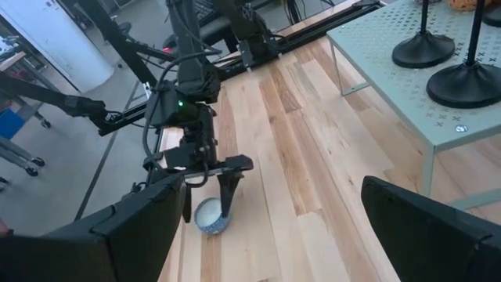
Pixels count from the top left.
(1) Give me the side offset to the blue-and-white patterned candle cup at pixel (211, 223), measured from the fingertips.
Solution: Looks like 3.0in to the left.
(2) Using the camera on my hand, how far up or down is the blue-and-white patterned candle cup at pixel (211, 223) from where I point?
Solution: A correction of 8.9in down.
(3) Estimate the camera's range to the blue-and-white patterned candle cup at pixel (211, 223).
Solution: About 17.0in.
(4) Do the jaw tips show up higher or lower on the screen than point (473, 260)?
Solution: The jaw tips are higher in the photo.
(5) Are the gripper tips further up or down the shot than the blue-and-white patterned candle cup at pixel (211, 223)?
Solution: The gripper tips are further up in the shot.
